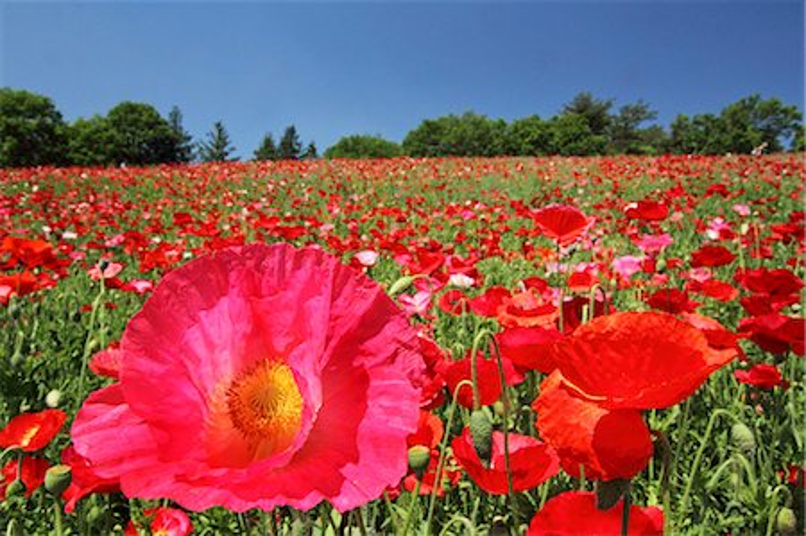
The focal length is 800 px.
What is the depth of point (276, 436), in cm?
24.0
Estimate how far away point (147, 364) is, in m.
0.227
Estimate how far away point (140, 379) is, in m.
0.225
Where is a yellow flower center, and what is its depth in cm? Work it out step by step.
Location: (265, 406)
Edges: (258, 364), (274, 450)
Apparent size = sqrt((274 - 258)^2 + (450 - 364)^2) = 87 px
Actual size ≈ 2.6 cm
Depth = focal length * actual size / apparent size = 800 * 2.6 / 87 = 23.9 cm
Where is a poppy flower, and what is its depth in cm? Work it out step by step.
Location: (258, 388)
Edges: (76, 423), (420, 355)
Apparent size = sqrt((420 - 76)^2 + (423 - 355)^2) = 351 px
Actual size ≈ 10.1 cm
Depth = focal length * actual size / apparent size = 800 * 10.1 / 351 = 23.0 cm
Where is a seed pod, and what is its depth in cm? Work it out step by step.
Location: (482, 434)
Edges: (477, 409), (486, 466)
Apparent size = sqrt((486 - 477)^2 + (466 - 409)^2) = 58 px
Actual size ≈ 2.2 cm
Depth = focal length * actual size / apparent size = 800 * 2.2 / 58 = 30.3 cm
